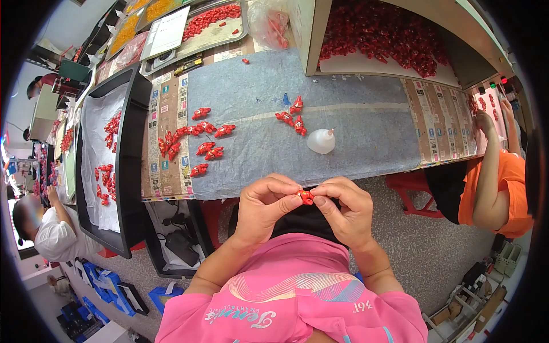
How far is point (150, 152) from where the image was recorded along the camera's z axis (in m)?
0.347

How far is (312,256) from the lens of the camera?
34.0cm

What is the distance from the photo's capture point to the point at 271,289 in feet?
0.707

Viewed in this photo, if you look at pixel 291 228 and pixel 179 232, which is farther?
pixel 179 232

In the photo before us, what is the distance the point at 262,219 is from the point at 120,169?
307mm

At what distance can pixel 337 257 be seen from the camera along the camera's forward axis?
0.364 metres

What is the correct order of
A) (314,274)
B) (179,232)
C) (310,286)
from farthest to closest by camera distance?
(179,232)
(314,274)
(310,286)

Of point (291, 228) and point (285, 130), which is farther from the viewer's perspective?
point (291, 228)

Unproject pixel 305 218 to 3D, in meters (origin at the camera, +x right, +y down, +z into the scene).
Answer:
(0.084, 0.109, 0.413)

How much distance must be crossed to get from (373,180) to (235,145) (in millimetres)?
968

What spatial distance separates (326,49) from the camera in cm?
28.6

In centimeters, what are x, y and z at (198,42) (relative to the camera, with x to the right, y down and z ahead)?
(-18.9, -34.2, 33.5)

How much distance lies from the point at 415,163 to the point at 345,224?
9.76 inches

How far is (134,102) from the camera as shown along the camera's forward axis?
28.0 cm

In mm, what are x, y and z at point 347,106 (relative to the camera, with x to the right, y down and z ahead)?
(153, -133, 308)

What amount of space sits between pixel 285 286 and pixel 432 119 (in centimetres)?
49.5

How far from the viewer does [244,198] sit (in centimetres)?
25.8

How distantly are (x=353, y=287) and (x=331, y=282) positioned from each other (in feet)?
0.128

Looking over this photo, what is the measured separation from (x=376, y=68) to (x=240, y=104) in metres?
0.316

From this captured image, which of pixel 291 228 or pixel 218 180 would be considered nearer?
pixel 218 180

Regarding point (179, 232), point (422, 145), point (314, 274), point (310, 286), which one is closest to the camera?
point (310, 286)

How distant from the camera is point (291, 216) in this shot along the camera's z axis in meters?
0.414

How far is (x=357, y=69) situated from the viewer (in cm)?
29.7
